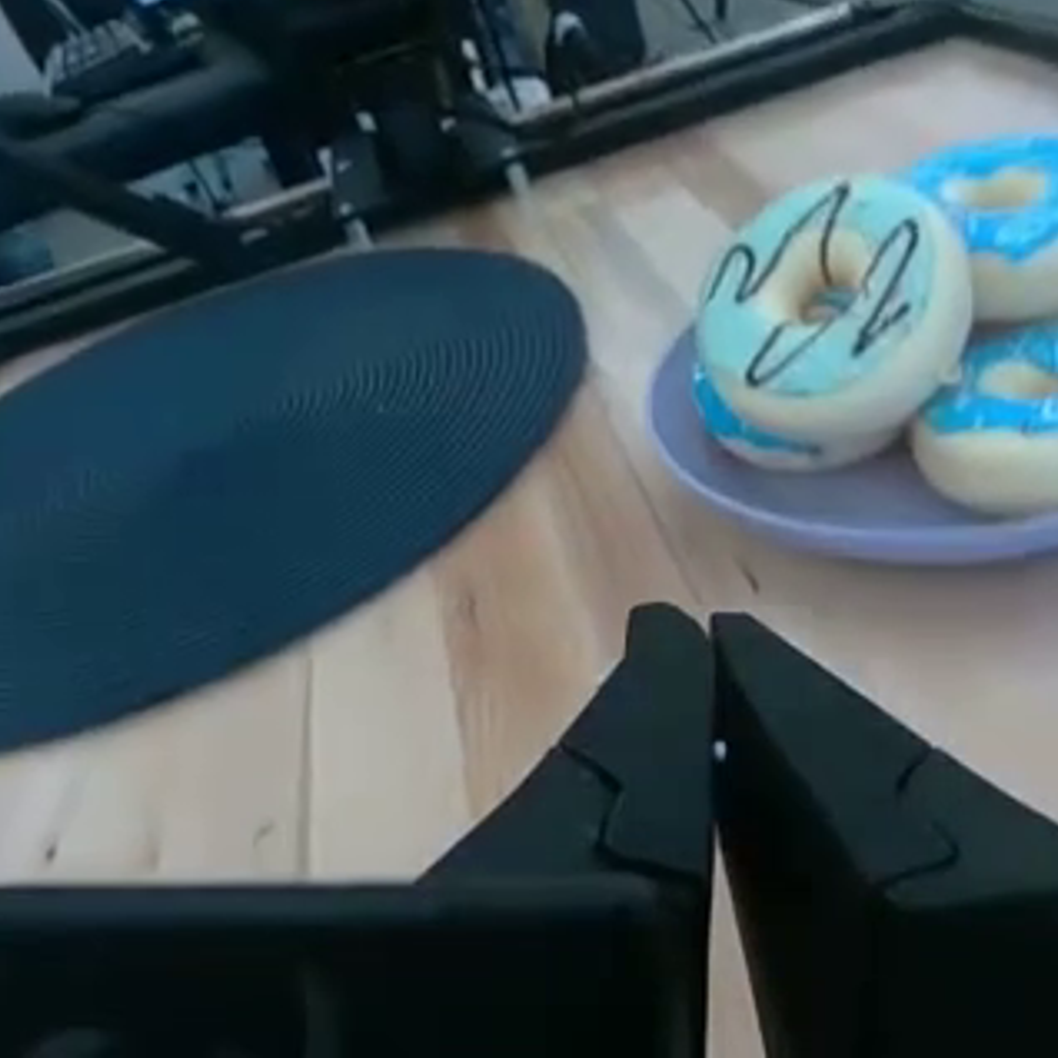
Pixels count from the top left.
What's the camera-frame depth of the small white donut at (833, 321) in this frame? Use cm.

30.6

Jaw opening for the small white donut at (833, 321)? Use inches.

3.1

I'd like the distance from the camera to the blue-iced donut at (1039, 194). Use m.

0.334

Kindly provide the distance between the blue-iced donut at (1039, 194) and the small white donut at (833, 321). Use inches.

3.4

